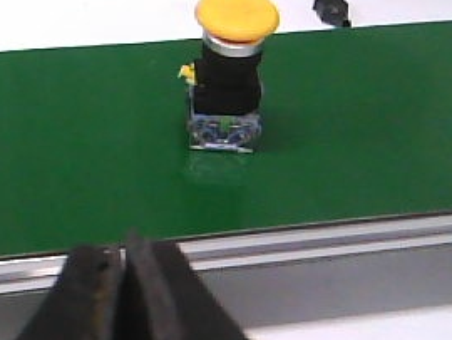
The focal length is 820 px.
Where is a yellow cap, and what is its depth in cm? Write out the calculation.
Location: (238, 15)
Edges: (196, 15), (278, 15)
Apparent size = 278 - 196 = 82 px
Physical size ≈ 3.6 cm
Distance from the camera = focal length * physical size / apparent size = 820 * 3.6 / 82 = 36.0 cm
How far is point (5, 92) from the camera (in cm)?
43.4
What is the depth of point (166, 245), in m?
0.117
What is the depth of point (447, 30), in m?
0.497
